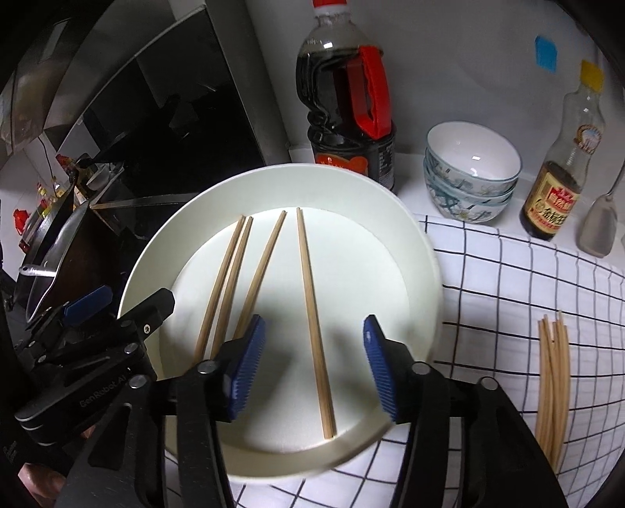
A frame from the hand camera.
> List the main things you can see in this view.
I can see a large pale round basin, wooden chopsticks, stacked bowls, two bottles, a checked cloth, a metal utensil and a black gripper with blue pads.
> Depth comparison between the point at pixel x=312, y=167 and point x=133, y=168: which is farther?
Measured from the camera, the farther of the point at pixel x=312, y=167 and point x=133, y=168 is point x=133, y=168.
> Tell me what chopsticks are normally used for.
Picking up and eating food.
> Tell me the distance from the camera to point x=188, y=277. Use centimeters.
The distance from the camera to point x=188, y=277 is 25.9 centimeters.
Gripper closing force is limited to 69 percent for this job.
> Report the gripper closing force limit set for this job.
The gripper closing force limit is 69 percent.
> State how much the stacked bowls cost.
Can't tell their price from the photo.
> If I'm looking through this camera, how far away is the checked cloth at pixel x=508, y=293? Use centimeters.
The z-distance from the camera to the checked cloth at pixel x=508, y=293 is 19.5 centimeters.
